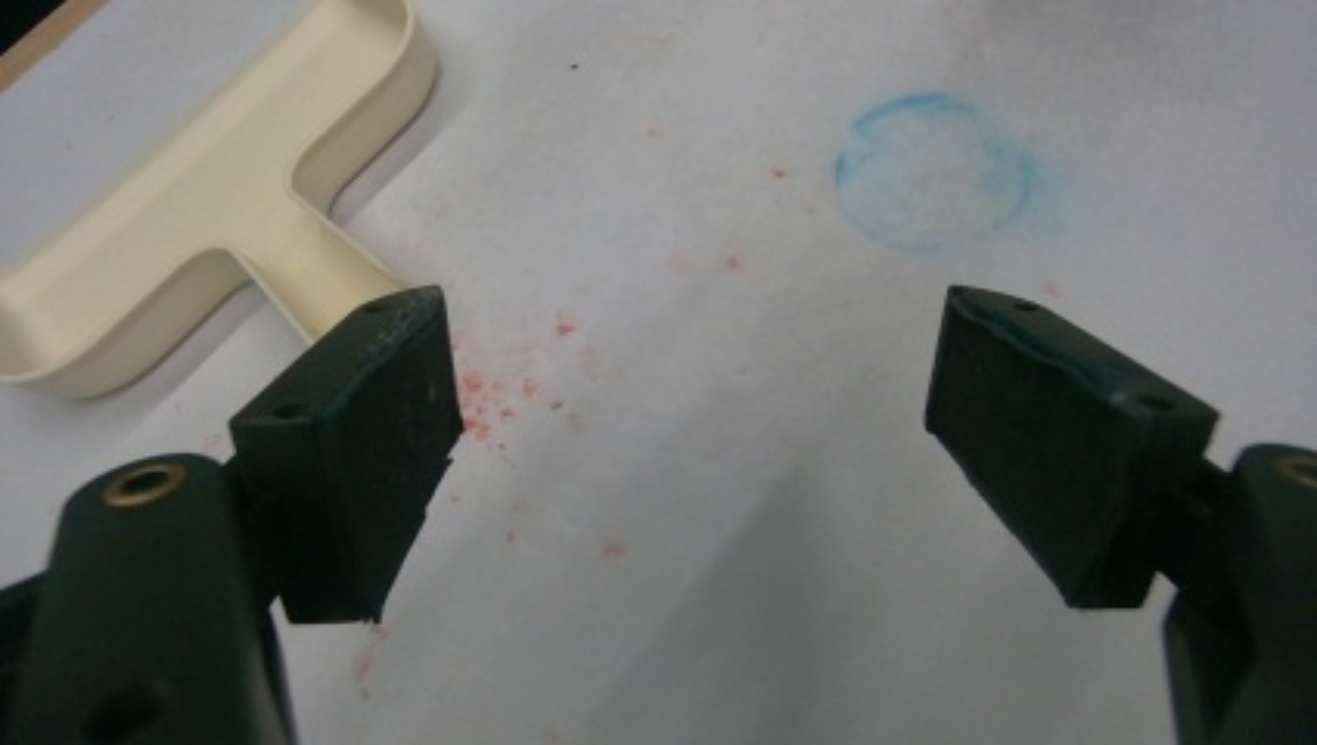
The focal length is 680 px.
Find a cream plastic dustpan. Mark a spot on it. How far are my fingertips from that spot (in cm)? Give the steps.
Where the fingertips would meet: at (688, 343), depth ≈ 10.8 cm
Cream plastic dustpan: at (212, 221), depth ≈ 23.1 cm
Forward = object depth − fingertip depth = 23.1 − 10.8 = 12.3 cm
Right of the fingertips ≈ -15.9 cm
Down from the fingertips ≈ -4.8 cm
Straight-line distance = √(forward² + right² + down²) = √(12.3² + (-15.9)² + (-4.8)²) = 20.7 cm
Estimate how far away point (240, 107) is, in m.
0.257
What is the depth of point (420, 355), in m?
0.098
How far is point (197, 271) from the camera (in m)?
0.197
